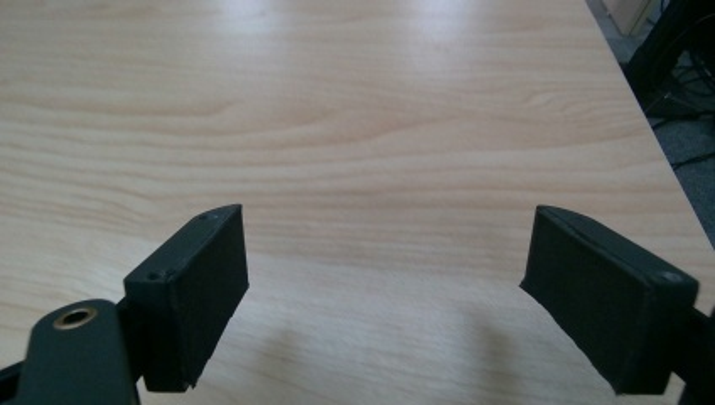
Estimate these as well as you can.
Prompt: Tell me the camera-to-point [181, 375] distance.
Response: 2.5 in

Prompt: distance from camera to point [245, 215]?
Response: 5.7 in

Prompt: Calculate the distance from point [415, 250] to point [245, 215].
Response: 2.6 in

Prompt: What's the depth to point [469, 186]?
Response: 5.9 in

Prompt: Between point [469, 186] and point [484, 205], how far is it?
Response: 0.4 in

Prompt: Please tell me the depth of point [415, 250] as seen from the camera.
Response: 5.2 in

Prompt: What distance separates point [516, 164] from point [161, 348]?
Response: 5.7 in

